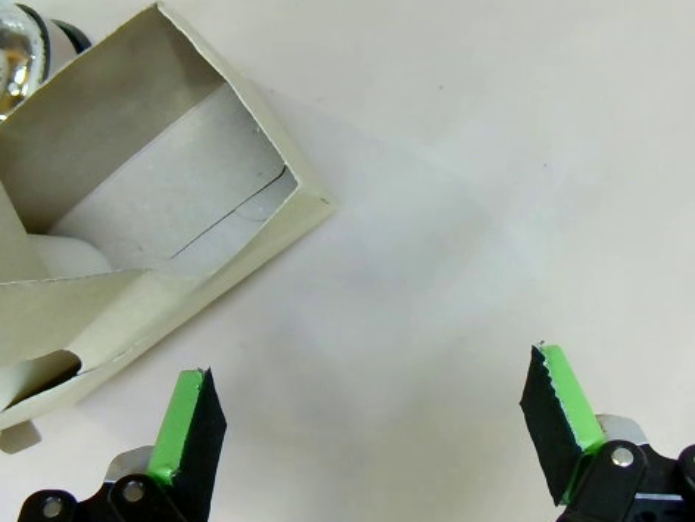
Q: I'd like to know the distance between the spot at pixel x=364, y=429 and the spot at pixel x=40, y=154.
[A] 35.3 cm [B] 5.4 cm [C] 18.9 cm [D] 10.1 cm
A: C
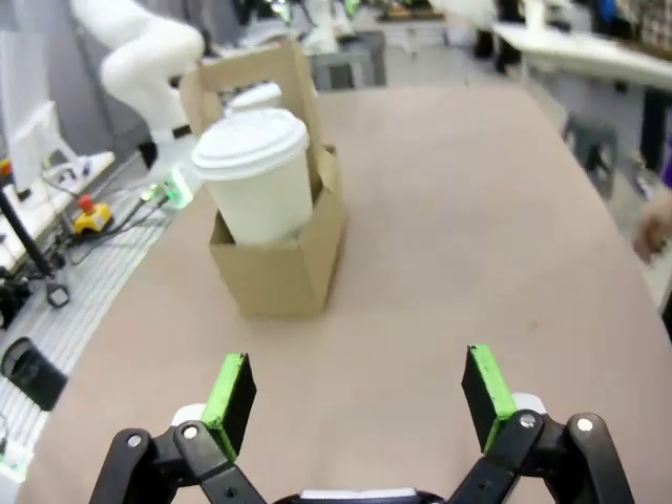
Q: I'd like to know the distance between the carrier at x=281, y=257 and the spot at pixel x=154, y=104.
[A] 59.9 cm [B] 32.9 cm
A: A
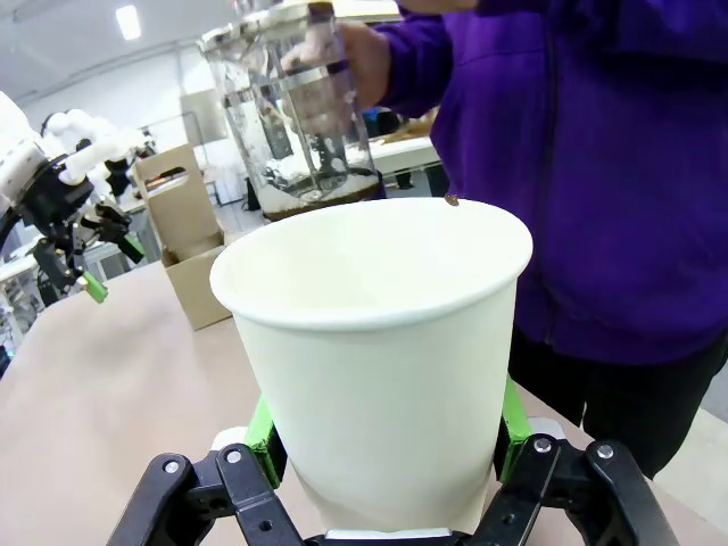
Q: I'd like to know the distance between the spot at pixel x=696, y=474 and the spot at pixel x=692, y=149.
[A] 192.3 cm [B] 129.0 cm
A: B
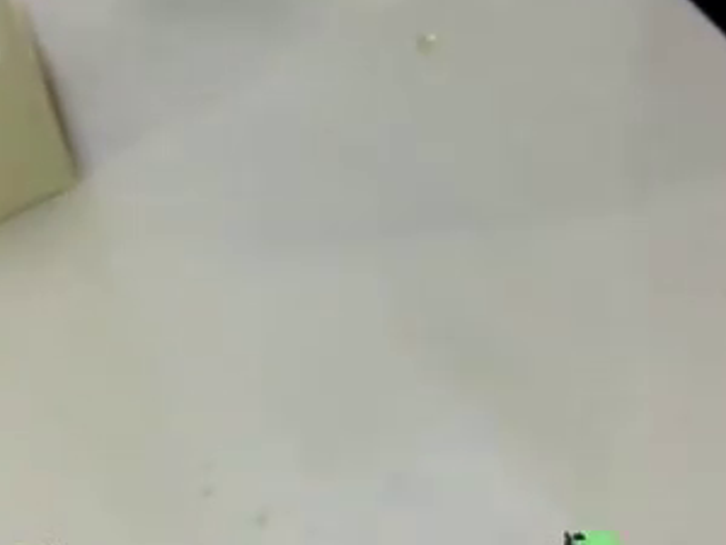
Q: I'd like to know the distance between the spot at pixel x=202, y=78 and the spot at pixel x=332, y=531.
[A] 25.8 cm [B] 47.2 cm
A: A
